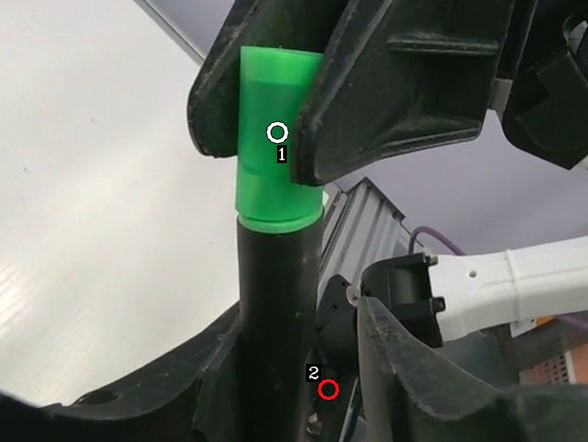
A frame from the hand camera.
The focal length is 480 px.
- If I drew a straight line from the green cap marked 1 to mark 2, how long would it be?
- Around 41.7 cm
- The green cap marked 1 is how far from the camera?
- Around 9.1 cm
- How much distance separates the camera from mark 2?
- Around 46.4 cm
